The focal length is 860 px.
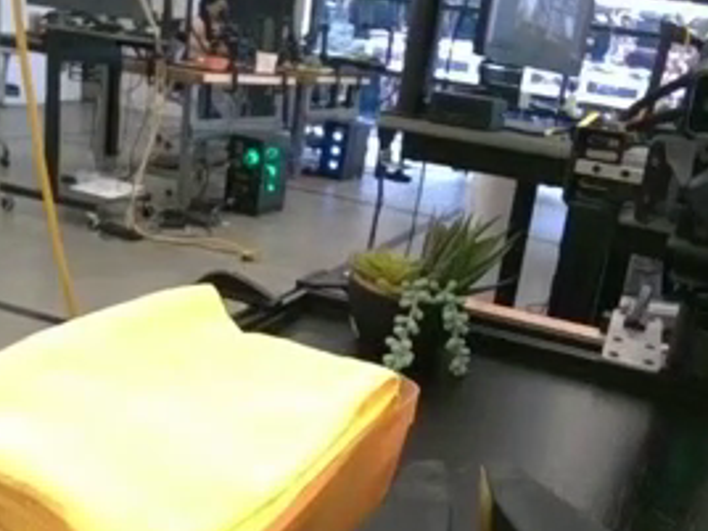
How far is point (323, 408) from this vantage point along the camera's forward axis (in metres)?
0.41

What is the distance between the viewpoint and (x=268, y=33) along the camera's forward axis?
5.03 metres

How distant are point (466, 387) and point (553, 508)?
0.59 m

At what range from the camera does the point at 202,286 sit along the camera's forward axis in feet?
1.60

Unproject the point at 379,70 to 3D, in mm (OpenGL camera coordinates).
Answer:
(151, 1112, -5073)

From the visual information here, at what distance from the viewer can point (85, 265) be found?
371.5 centimetres

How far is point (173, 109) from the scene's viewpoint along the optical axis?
4874mm

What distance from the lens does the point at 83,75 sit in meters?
4.99

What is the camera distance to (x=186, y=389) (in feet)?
1.36

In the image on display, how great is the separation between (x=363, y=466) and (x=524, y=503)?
332 mm

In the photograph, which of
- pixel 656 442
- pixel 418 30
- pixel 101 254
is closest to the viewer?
pixel 656 442

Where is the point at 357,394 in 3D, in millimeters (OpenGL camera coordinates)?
(2, -62, -407)

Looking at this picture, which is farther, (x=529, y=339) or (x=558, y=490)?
(x=529, y=339)

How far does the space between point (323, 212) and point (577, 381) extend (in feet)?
14.67

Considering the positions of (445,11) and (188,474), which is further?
(445,11)

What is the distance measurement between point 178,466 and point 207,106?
4786mm

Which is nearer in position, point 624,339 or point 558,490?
point 558,490

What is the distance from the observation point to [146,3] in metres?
4.31

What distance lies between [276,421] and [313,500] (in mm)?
53

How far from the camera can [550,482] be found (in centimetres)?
52.9

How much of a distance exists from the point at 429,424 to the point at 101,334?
0.26 m

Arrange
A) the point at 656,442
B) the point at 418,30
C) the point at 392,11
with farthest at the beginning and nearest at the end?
the point at 392,11 → the point at 418,30 → the point at 656,442

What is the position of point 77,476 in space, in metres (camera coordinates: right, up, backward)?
(-0.101, -0.077, -0.309)
